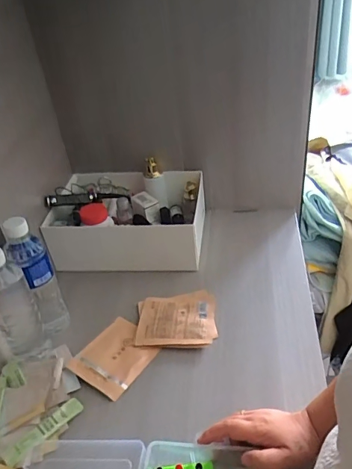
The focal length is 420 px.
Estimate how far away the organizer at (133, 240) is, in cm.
87.2
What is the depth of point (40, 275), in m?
0.64
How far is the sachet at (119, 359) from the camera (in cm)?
67.6
